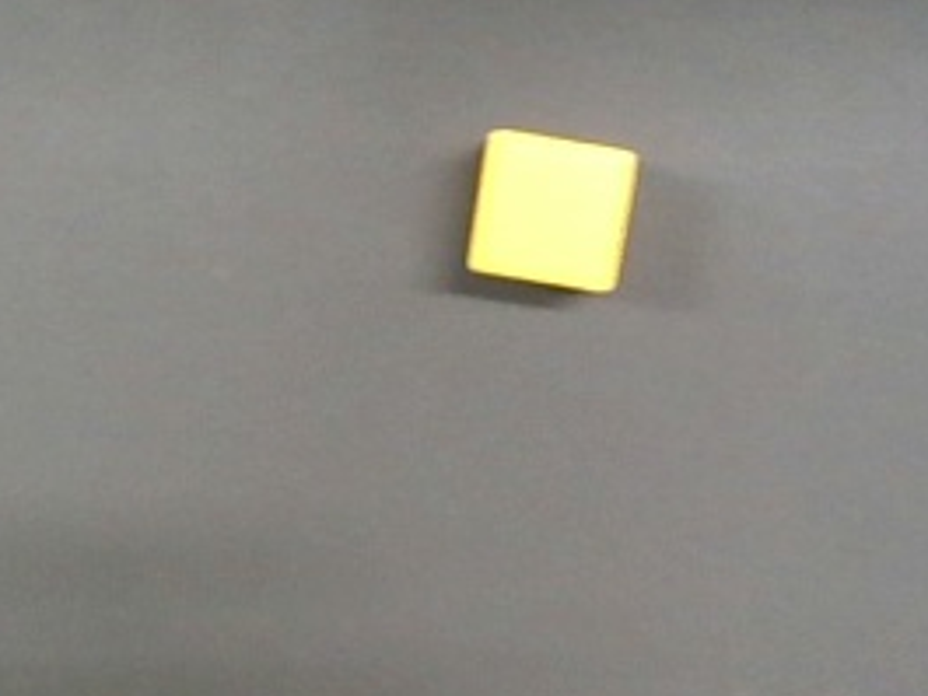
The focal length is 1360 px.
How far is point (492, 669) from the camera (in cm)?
55.2
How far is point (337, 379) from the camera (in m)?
0.535
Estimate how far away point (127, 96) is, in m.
0.521
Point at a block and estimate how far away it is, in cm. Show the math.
Location: (555, 211)
Edges: (465, 205), (632, 231)
Apparent size = √((632 − 465)² + (231 − 205)²) = 169 px
Physical size ≈ 5.9 cm
Depth = focal length × physical size / apparent size = 1360 × 5.9 / 169 = 47.5 cm
